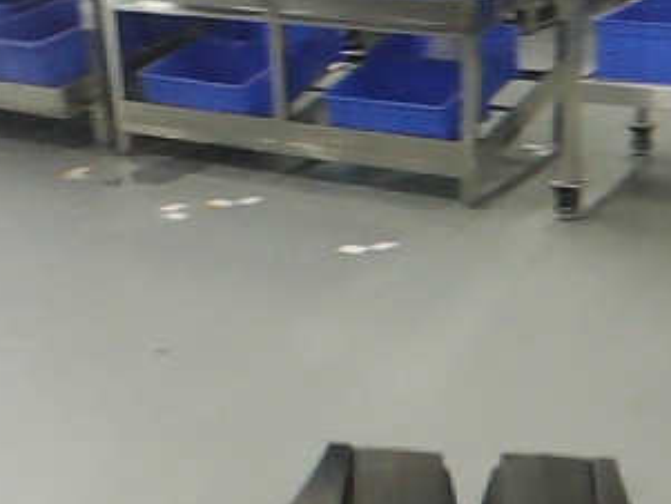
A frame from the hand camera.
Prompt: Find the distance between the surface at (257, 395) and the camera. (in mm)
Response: ~2065mm

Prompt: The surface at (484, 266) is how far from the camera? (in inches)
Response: ~99.9in

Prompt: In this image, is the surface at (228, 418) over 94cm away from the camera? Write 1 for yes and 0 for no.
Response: 1

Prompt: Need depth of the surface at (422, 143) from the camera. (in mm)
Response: ~2833mm

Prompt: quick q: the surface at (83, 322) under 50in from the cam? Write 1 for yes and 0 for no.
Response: 0

